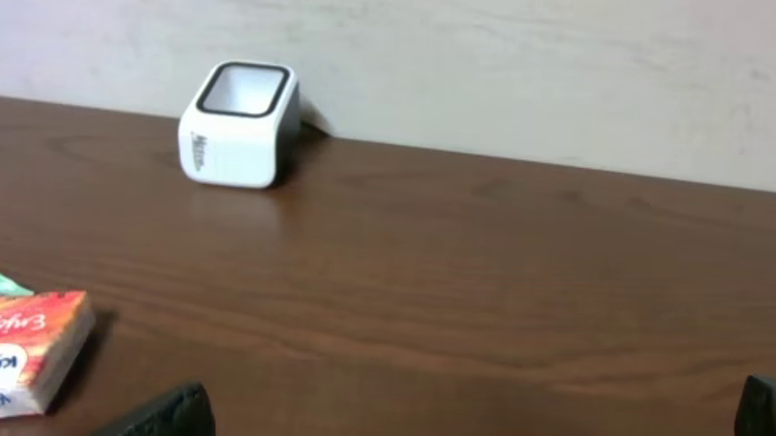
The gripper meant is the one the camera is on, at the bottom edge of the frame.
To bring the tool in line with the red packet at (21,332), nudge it left.
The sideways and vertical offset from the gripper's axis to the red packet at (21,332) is 9 in to the left and 3 in down.
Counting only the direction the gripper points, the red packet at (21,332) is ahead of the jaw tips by 6 in.
